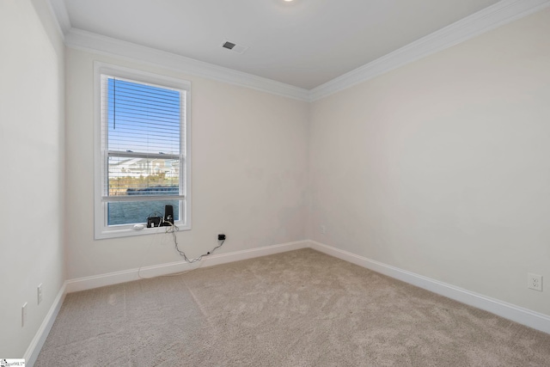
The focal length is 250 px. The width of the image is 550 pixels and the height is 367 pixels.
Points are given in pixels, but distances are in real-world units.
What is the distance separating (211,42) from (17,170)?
7.04ft

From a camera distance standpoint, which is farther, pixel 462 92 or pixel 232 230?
pixel 232 230

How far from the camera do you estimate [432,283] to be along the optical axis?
266cm

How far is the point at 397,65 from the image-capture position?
300cm

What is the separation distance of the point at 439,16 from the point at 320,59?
1.27 meters

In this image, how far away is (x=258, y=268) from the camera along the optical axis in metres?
3.31

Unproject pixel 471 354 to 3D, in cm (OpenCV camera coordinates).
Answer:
(133, 116, 169)

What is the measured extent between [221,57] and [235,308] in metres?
2.87

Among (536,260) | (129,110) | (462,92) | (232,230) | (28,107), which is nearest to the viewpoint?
(28,107)

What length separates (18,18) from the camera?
1449 mm

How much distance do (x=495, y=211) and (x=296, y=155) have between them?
2669 millimetres

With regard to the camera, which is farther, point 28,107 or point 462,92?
point 462,92

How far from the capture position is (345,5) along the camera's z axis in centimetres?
218

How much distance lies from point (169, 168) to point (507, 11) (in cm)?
372

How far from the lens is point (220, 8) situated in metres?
2.21

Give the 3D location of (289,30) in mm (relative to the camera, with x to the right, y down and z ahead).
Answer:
(144, -1554, 2531)

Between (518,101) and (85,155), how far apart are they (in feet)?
13.5

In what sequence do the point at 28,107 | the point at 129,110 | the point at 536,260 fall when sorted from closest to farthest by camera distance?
the point at 28,107, the point at 536,260, the point at 129,110

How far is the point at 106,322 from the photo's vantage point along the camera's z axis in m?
2.05

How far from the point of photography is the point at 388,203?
3111mm

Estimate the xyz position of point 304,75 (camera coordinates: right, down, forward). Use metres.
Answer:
(0.43, -1.57, 3.62)

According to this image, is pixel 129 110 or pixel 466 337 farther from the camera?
pixel 129 110

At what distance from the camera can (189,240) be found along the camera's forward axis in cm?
325
